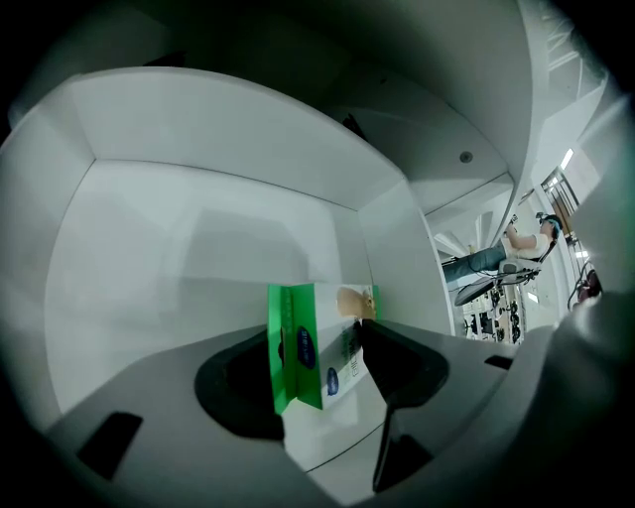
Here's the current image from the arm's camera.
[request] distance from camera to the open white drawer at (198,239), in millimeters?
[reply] approximately 91 millimeters
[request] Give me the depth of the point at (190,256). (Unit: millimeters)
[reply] approximately 85 millimeters
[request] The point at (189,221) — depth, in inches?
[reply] approximately 4 inches
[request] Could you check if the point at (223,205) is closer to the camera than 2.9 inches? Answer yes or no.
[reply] no
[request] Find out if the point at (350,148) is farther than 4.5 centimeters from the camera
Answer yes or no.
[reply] yes
